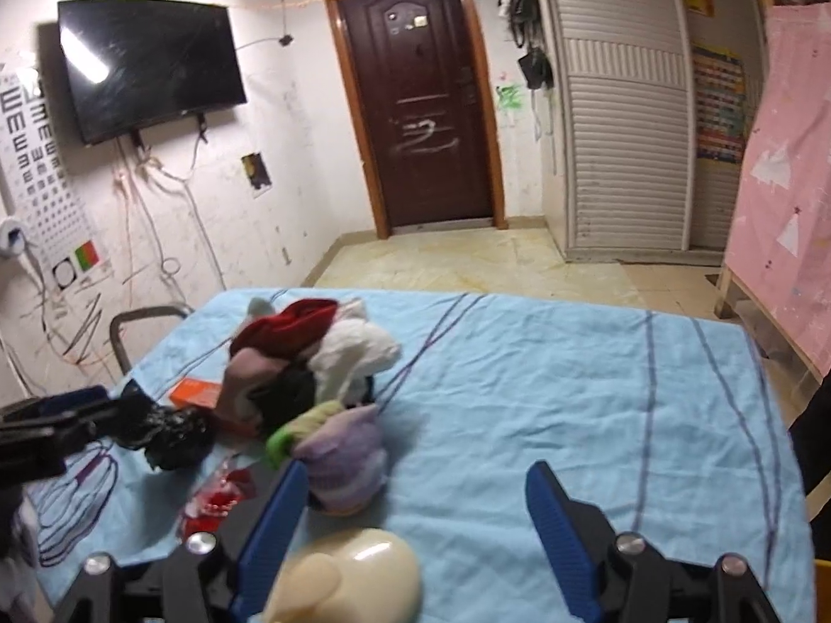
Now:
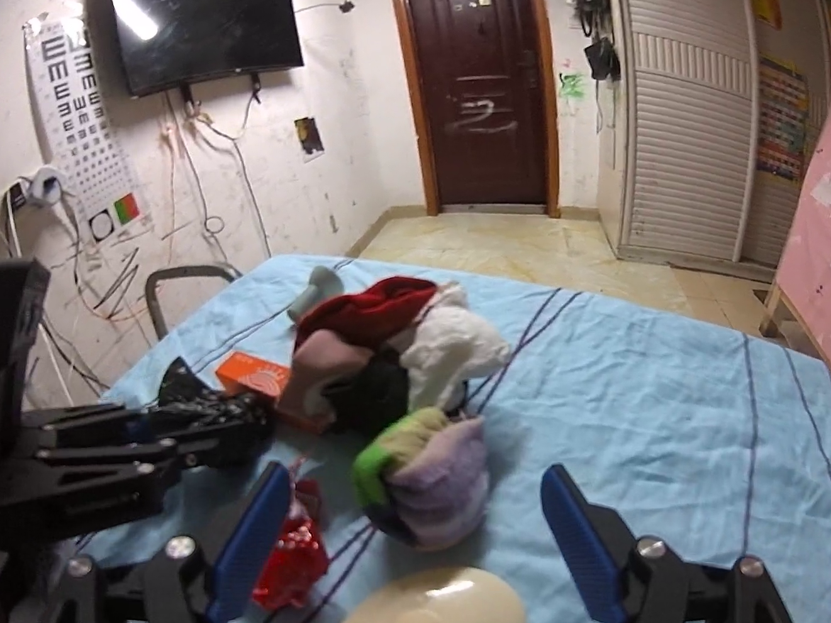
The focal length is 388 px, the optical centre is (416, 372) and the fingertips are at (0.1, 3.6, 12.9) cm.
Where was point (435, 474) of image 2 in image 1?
[326, 447]
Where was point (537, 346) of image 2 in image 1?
[440, 346]
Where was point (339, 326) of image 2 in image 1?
[259, 343]
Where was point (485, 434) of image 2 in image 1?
[385, 420]
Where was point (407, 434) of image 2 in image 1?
[307, 419]
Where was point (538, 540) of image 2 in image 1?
[433, 505]
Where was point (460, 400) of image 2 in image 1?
[362, 395]
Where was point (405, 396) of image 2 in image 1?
[313, 394]
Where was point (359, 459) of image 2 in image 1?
[269, 441]
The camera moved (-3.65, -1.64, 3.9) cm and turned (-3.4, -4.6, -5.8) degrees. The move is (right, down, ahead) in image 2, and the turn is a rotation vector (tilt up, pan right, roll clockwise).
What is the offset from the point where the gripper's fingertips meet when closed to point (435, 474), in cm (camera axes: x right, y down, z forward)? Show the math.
Match in image 1: (326, 447)
Lens distortion: small
With the camera's turn undone = (326, 447) rotated by (3.4, 4.6, 5.8) degrees = (353, 415)
Shift in x = 353 - 435 = -82 px
Pixels from centre = 353 - 416 = -63 px
Depth = (focal length × move right - pixels from centre × move ahead) / shift = (388 × (-3.65) - (-63) × 3.9) / (-82) = (-1416.2 - (-245.7)) / (-82) = -1170.5 / (-82) = 14.3 cm
Right of the camera = (x - centre x) × depth / focal length = (435 - 416) × 14.3 / 388 = 0.7 cm
Down from the camera = (y - centre y) × depth / focal length = (474 - 372) × 14.3 / 388 = 3.8 cm
Offset = (right, down, depth) - fingertips = (0.7, 3.8, 14.3) - (0.1, 3.6, 12.9) = (0.6, 0.2, 1.4) cm
Would the fingertips close on that exact spot? maybe
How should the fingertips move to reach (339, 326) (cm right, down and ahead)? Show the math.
Match in image 1: (259, 343)
Lens distortion: too large to triangulate
Depth ≈ 18.1 cm
Right of the camera = (x - centre x) × depth / focal length = (339 - 416) × 18.1 / 388 = -3.6 cm
Down from the camera = (y - centre y) × depth / focal length = (326 - 372) × 18.1 / 388 = -2.1 cm
Offset = (right, down, depth) - fingertips = (-3.6, -2.1, 18.1) - (0.1, 3.6, 12.9) = (-3.7, -5.7, 5.2) cm
Would the fingertips close on that exact spot? no
